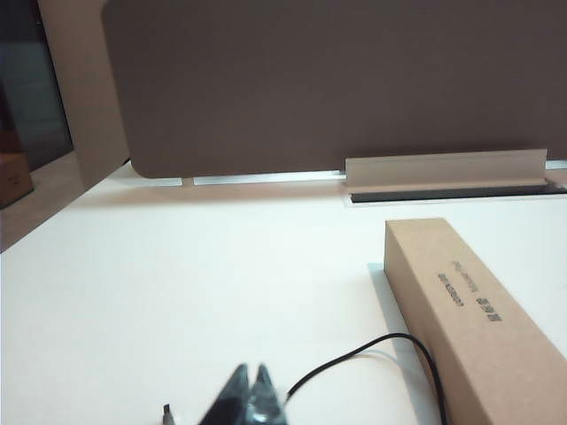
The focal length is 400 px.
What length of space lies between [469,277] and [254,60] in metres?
0.526

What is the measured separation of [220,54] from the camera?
2.276ft

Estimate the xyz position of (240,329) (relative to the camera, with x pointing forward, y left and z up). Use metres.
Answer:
(0.392, 0.049, -0.113)

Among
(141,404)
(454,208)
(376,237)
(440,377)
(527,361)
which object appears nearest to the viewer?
(527,361)

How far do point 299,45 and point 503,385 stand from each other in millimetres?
605

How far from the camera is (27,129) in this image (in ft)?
11.859

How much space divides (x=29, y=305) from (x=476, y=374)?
0.452 metres

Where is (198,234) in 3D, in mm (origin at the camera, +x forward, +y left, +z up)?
(602, 140, -31)

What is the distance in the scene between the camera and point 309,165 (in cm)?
78.5

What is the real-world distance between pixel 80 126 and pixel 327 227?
2191 millimetres

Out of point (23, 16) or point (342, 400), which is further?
point (23, 16)

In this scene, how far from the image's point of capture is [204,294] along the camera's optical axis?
451mm

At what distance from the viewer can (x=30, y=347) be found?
38.3 centimetres

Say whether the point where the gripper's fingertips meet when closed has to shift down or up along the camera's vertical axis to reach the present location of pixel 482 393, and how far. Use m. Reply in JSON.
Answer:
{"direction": "down", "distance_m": 0.063}

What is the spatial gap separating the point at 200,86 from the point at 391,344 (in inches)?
21.89

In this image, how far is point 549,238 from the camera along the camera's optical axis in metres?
0.533

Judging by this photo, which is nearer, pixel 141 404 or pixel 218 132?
pixel 141 404

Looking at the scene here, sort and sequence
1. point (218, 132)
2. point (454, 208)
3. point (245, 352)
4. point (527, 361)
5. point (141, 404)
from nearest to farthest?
point (527, 361), point (141, 404), point (245, 352), point (454, 208), point (218, 132)

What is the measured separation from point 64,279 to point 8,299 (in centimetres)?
6.0

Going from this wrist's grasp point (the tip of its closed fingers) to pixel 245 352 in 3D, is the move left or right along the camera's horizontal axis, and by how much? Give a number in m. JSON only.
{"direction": "left", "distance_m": 0.031}

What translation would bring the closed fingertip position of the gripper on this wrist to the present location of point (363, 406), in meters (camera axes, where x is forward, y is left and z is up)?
(0.208, -0.064, -0.107)

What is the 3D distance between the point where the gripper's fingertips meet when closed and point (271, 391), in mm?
249

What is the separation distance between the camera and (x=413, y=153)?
772mm

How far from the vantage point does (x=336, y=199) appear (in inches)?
27.79

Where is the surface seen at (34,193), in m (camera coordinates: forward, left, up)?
(3.263, 2.067, 0.163)

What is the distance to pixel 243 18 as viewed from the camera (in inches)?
26.27

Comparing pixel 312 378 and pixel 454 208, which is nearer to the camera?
pixel 312 378
